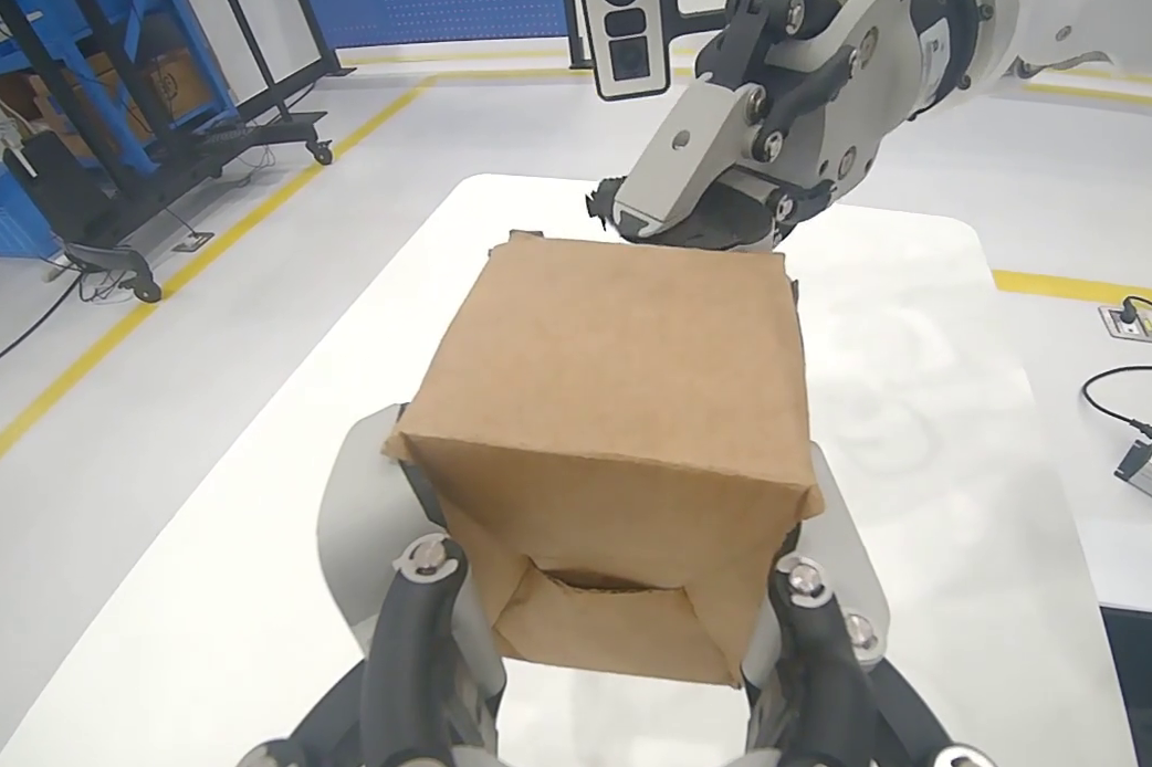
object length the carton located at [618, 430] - 4.4 in
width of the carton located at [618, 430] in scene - 3.1 in
